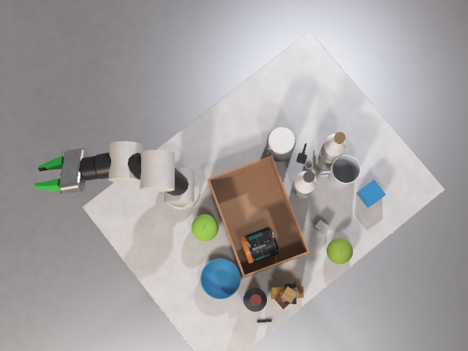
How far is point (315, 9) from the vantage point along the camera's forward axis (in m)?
3.195

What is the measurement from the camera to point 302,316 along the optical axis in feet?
9.800

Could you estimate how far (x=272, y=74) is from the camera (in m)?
2.246

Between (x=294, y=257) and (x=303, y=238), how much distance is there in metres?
0.062

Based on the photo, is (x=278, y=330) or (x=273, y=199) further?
(x=278, y=330)

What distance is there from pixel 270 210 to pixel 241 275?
0.686 ft

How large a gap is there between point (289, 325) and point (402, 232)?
23.62 inches

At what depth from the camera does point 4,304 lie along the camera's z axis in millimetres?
3000

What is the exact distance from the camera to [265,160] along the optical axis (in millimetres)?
2142

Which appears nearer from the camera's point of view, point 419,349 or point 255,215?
point 255,215

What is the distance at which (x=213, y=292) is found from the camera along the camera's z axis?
2.130 m

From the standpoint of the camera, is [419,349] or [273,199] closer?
[273,199]

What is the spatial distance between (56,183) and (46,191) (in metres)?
1.250

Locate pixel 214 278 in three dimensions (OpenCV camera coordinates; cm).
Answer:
(-5.6, 29.9, 214.6)

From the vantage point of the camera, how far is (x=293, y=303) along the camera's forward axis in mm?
2056

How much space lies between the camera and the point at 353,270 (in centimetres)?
301.6

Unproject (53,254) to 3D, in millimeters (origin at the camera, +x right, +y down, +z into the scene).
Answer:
(-743, 323, 3032)
